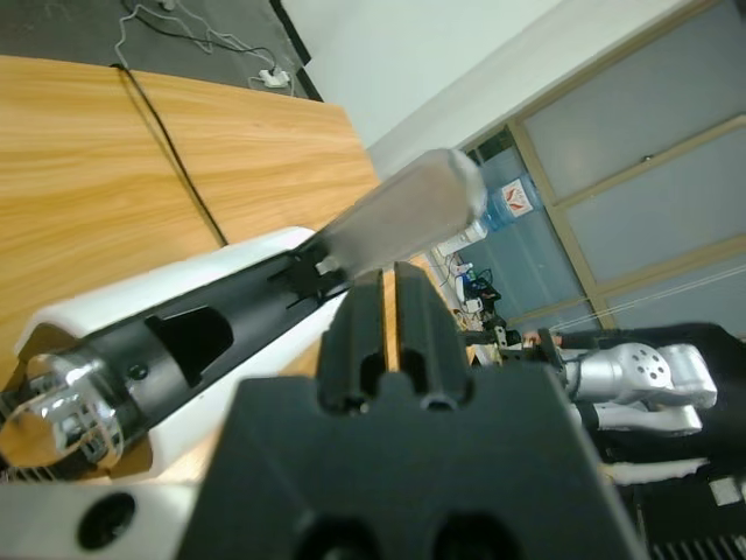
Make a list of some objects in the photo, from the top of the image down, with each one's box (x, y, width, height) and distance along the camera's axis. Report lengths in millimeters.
- white power strip: [259, 68, 31, 21]; 1938 mm
- blue water jug: [481, 173, 62, 58]; 2251 mm

